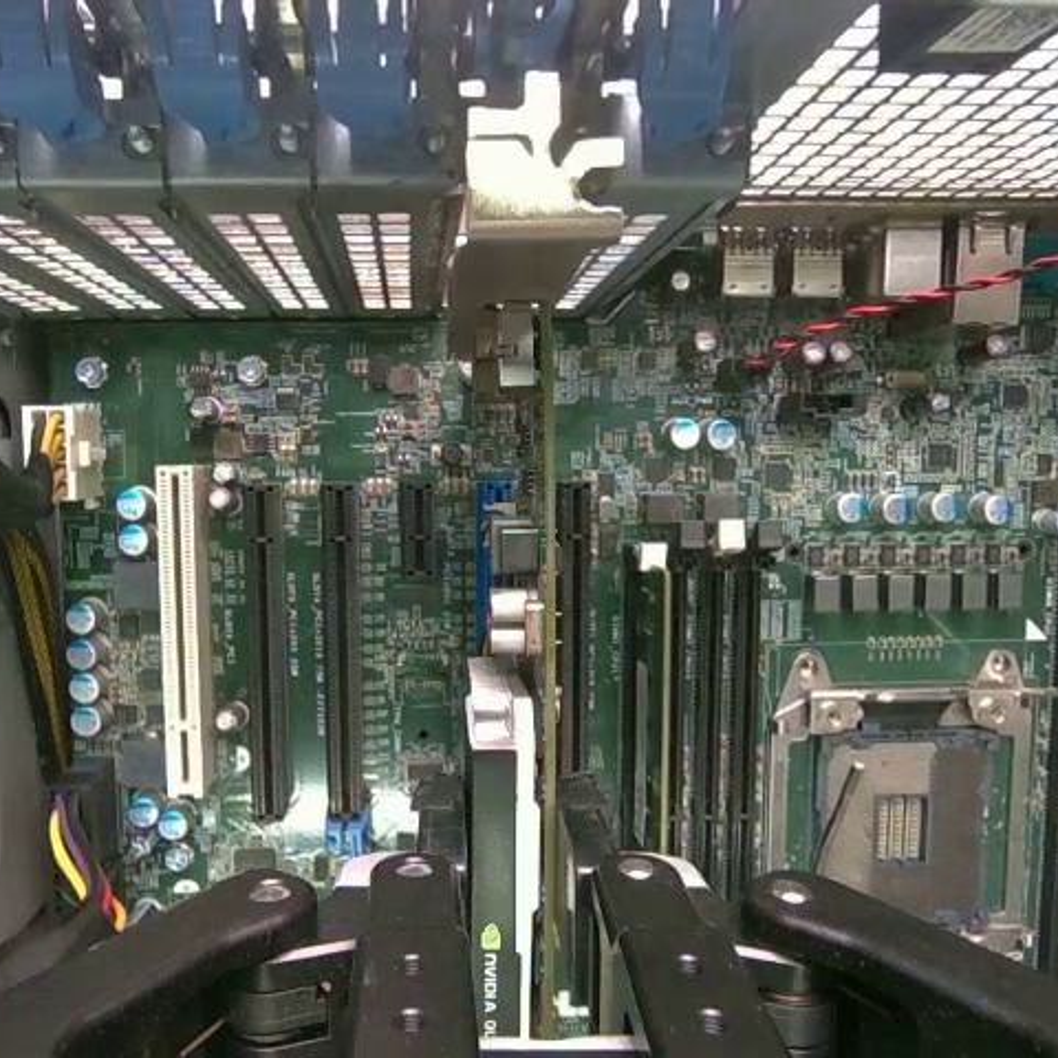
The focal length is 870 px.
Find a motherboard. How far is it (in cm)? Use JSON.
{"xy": [807, 567], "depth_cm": 23.9}
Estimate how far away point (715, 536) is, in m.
0.224
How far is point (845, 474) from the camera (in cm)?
23.8
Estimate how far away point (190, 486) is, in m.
0.219
